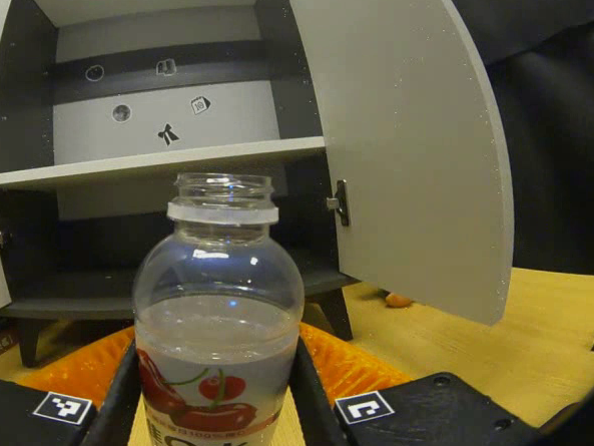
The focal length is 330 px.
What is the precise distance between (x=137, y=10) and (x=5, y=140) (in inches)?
17.77

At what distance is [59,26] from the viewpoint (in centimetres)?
44.1

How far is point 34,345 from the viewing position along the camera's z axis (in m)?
0.30

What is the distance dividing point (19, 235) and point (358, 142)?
0.46 m

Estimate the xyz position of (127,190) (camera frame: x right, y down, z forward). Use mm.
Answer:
(-311, -63, 539)

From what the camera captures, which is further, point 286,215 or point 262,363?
point 286,215

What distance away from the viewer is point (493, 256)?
184mm

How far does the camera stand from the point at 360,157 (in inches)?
12.90

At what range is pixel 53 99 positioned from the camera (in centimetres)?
47.7

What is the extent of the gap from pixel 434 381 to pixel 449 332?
1.322 feet

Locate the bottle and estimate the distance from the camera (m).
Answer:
(218, 327), 0.094 m

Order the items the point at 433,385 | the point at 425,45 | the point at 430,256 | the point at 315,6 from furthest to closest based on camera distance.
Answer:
the point at 315,6
the point at 430,256
the point at 425,45
the point at 433,385

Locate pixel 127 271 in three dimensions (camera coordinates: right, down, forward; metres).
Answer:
(-0.291, 0.105, 0.511)

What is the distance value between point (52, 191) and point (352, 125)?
524mm

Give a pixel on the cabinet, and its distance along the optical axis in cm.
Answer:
(158, 116), 56.1 cm

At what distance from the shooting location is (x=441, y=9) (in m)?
0.16

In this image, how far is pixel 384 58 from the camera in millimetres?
239

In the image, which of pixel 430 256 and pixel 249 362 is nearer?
pixel 249 362

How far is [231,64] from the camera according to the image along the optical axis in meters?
0.59
